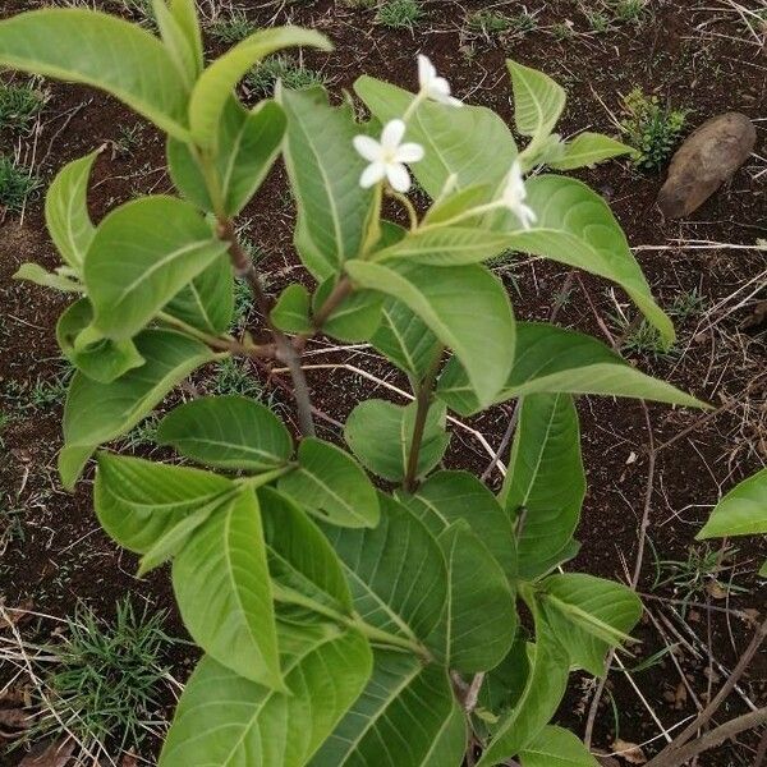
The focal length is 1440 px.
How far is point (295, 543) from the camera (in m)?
0.637
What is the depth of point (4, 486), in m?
1.176
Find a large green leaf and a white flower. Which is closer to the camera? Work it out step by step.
Large green leaf: at (560, 371), depth: about 65.2 cm
White flower: at (387, 156), depth: about 56.5 cm
Compare the depths: 56.5 < 65.2
Closer: white flower
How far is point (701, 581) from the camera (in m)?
1.112
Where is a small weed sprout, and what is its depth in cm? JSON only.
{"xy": [108, 678], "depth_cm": 106.5}
